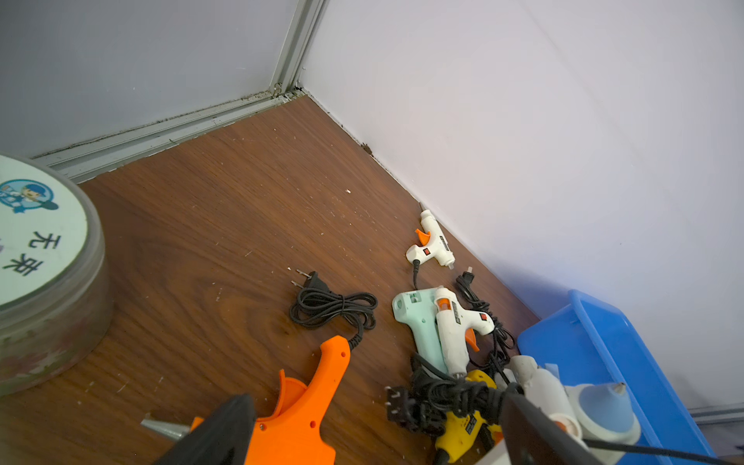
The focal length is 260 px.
viewer distance to the orange glue gun at (305, 410) (cm) = 20.0
the orange glue gun at (305, 410) sideways correction (cm) = left: 5.1
Vertical direction from the gripper axis to the orange glue gun at (305, 410) in wrist view = down
